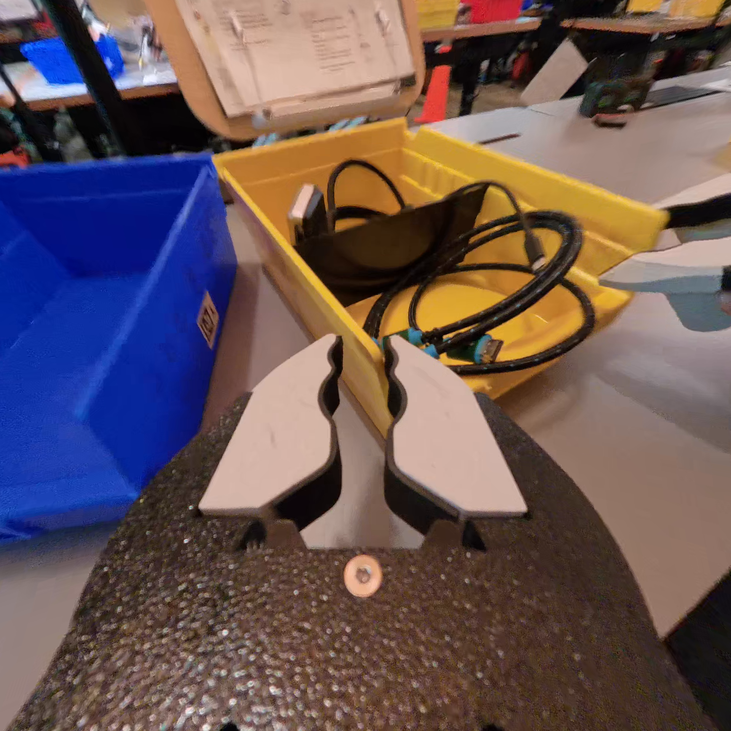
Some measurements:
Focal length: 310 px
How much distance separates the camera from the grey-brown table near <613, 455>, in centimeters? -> 20.0 centimeters
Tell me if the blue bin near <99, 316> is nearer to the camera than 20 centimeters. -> no
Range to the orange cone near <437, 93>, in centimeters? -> 288.8 centimeters
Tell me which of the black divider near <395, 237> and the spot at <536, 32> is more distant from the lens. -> the spot at <536, 32>
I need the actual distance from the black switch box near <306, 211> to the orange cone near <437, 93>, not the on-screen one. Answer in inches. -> 145.7 inches
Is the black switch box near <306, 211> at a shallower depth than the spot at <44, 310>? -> yes
